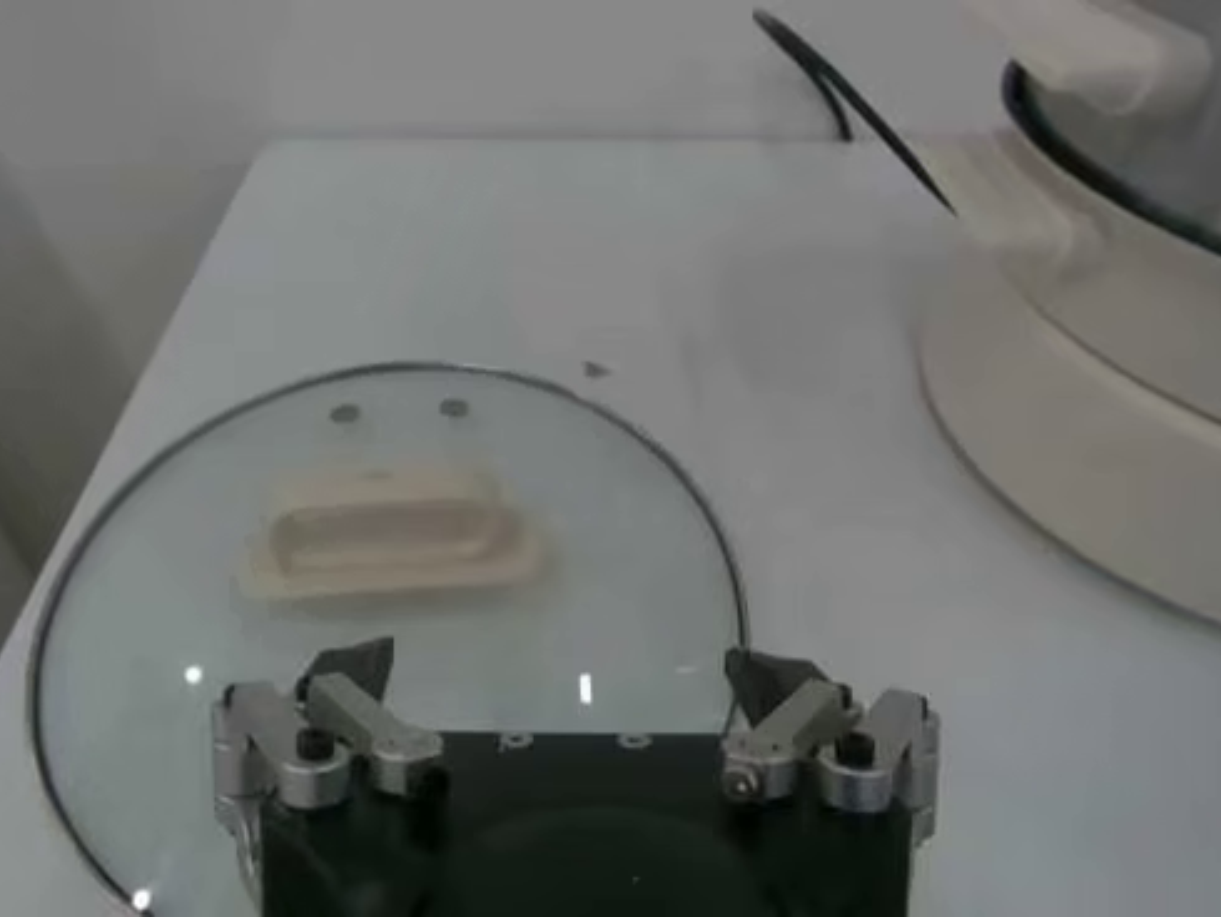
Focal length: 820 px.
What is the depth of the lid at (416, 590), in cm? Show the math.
Actual span ≈ 28.6 cm
Edges: (33, 735), (693, 487)
Span in pixels = √((693 − 33)² + (735 − 487)²) = 705 px
Depth = focal length × actual span / span in pixels = 820 × 28.6 / 705 = 33.3 cm
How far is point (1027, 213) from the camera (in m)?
0.307
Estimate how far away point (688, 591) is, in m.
0.342
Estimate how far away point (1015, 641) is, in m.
0.330
